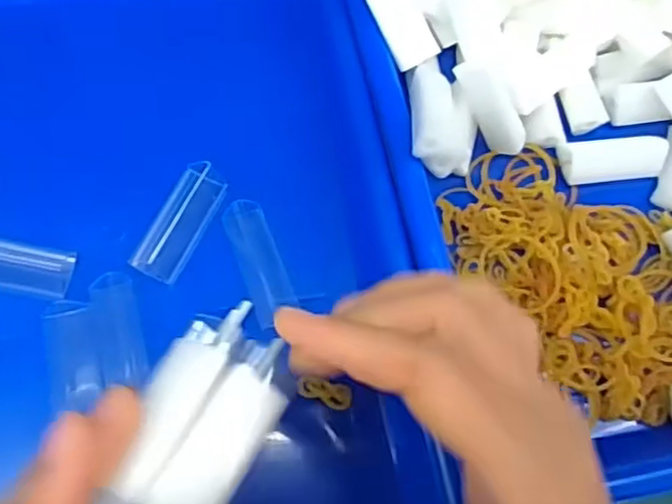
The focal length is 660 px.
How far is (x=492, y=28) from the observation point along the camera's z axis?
310 mm

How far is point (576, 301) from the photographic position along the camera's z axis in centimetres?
28.4

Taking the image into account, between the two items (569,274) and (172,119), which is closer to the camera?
(569,274)

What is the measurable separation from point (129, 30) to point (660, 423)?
30.1cm

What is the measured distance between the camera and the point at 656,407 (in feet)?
0.94

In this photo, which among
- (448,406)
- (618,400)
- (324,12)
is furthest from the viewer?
(324,12)

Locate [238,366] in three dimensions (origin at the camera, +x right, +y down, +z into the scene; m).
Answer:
(-0.028, 0.032, 0.189)

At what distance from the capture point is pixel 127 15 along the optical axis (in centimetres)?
32.5

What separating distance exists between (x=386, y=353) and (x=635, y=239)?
0.580 ft

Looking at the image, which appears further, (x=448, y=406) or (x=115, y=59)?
(x=115, y=59)

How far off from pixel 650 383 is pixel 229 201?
0.19 metres

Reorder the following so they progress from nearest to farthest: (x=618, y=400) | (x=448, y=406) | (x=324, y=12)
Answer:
(x=448, y=406), (x=618, y=400), (x=324, y=12)

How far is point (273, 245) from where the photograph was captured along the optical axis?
11.46 inches

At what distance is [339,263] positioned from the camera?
11.24 inches

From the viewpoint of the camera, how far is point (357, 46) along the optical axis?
30.5 cm

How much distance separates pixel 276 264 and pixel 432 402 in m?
0.13

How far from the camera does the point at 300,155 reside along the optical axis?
0.30 m

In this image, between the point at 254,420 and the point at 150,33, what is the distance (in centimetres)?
22.3

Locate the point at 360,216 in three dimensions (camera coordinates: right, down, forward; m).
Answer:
(0.010, -0.016, 0.287)

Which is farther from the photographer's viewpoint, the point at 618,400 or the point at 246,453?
the point at 618,400

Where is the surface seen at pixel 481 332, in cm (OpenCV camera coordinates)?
(4.1, 2.3, 19.7)

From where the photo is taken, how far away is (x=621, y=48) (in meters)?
0.32

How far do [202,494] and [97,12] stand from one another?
0.830ft
